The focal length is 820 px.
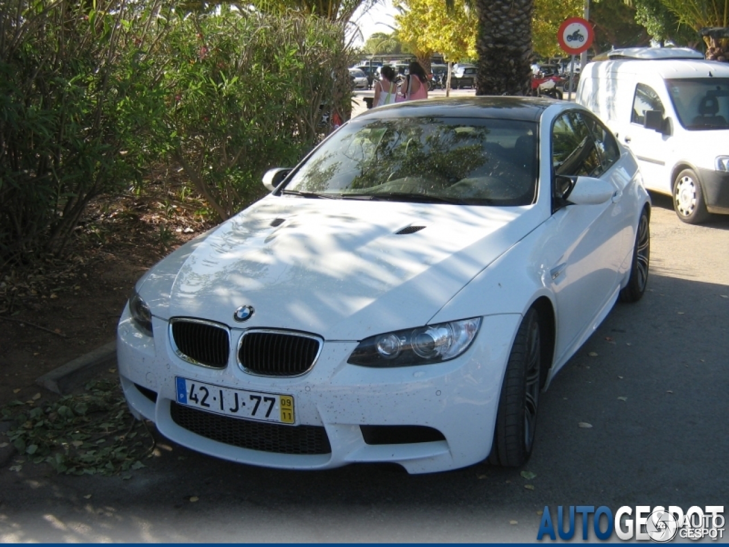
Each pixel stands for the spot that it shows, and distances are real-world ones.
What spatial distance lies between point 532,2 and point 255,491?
10.3 m

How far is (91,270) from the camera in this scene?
21.6ft

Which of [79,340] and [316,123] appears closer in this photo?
[79,340]

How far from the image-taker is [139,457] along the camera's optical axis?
13.2 ft

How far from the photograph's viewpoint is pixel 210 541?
10.8 ft

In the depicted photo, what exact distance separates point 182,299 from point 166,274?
1.17 feet

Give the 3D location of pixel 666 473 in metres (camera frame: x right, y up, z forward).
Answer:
(1.38, -0.91, 3.76)

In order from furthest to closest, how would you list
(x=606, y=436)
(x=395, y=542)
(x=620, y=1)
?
(x=620, y=1) → (x=606, y=436) → (x=395, y=542)

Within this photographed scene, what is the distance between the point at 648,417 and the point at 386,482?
1573 millimetres

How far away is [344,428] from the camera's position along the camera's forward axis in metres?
3.29

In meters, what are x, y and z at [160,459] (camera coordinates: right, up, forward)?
(-0.99, -0.90, 3.99)

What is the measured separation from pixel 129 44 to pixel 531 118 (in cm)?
311

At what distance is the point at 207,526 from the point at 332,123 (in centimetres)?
649

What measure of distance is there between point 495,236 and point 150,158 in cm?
356

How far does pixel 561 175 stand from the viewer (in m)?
4.76

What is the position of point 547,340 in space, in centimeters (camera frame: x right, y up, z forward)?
(92, -34, 414)

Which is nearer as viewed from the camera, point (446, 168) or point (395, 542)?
point (395, 542)

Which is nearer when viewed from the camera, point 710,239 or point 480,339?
point 480,339

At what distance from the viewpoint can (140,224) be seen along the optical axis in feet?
26.0

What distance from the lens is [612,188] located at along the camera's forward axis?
4621 mm

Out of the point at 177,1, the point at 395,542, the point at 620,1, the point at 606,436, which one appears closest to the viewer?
the point at 395,542

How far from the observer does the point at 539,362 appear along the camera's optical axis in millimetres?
3961

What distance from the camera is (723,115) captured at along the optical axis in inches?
396
